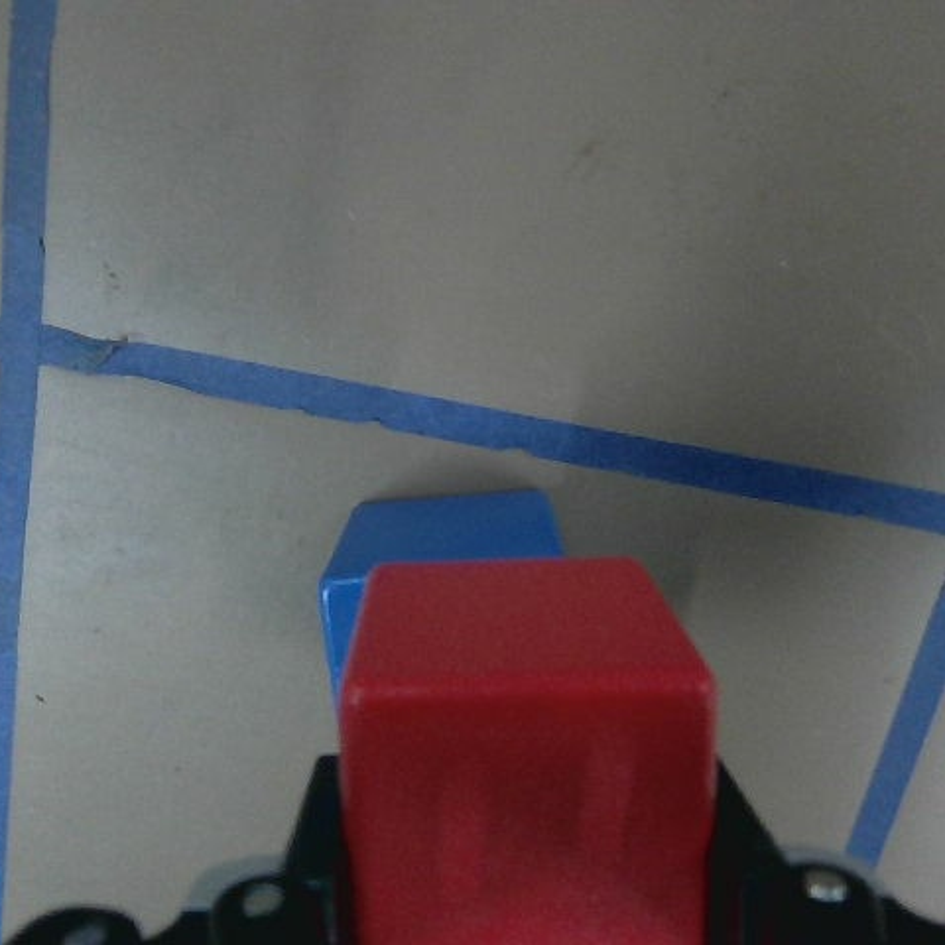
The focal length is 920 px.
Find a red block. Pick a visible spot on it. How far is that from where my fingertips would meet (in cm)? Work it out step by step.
Where the fingertips would meet: at (514, 802), depth: about 16.0 cm
Red block: at (528, 699), depth: about 12.0 cm
Forward = object depth - fingertip depth = 12.0 - 16.0 = -4.0 cm
Right of the fingertips: about -0.1 cm
Down from the fingertips: about -2.8 cm
Distance = sqrt(forward^2 + right^2 + down^2) = sqrt((-4.0)^2 + (-0.1)^2 + (-2.8)^2) = 4.9 cm
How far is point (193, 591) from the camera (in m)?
0.235
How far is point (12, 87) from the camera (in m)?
0.204
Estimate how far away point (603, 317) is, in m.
0.213
